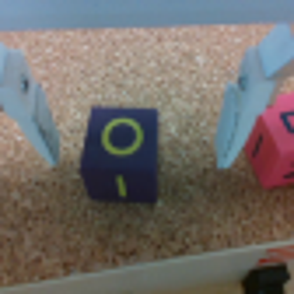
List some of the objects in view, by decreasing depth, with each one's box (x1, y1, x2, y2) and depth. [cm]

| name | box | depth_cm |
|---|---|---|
| pink cube | [245, 94, 294, 189] | 17.2 |
| dark purple cube | [80, 108, 158, 203] | 17.0 |

